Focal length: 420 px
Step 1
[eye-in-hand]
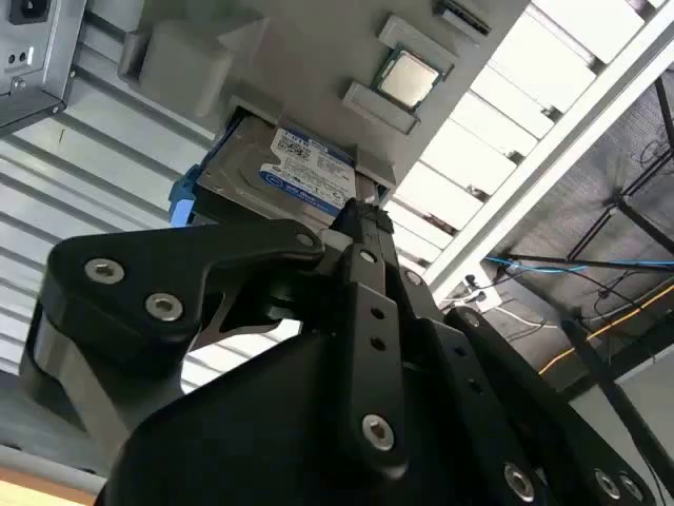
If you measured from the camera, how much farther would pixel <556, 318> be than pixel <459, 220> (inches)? 44.0
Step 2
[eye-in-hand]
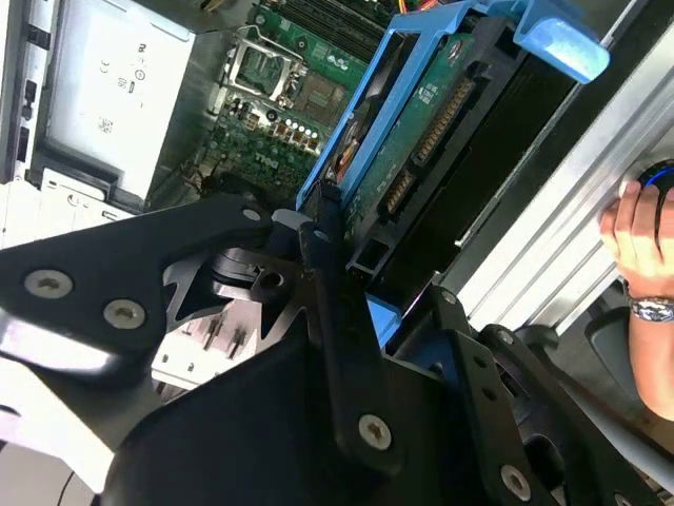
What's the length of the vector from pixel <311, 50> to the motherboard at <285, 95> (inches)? 1.9
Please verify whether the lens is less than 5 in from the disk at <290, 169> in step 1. no
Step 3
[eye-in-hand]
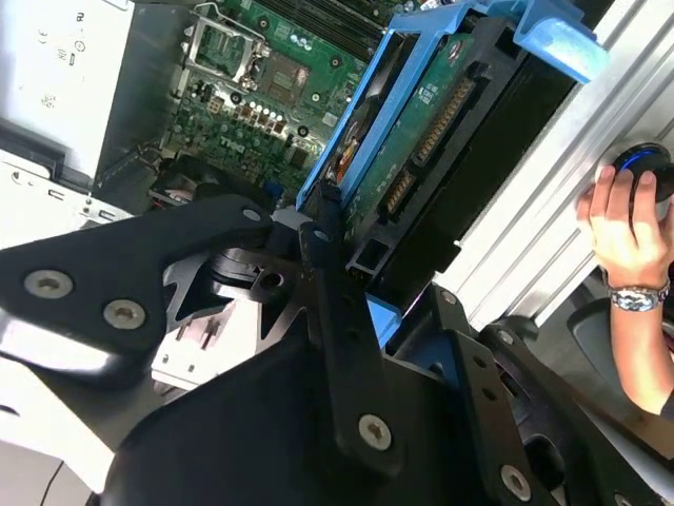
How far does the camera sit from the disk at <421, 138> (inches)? 4.4
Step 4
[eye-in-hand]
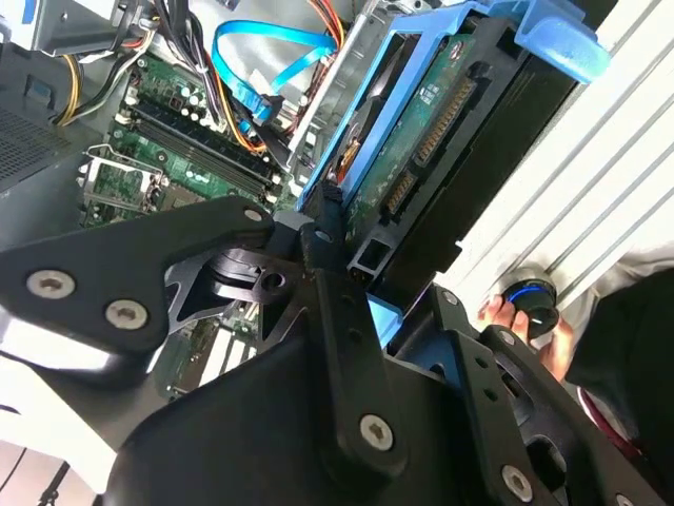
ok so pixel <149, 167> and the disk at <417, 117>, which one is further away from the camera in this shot pixel <149, 167>
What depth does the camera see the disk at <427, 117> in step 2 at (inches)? 4.3
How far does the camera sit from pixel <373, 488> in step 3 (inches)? 2.4
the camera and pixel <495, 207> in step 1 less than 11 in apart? no
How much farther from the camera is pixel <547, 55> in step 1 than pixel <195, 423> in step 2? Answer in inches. 9.1
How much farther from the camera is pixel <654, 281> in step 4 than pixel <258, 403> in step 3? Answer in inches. 24.3
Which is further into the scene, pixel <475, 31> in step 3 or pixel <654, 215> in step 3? pixel <654, 215> in step 3
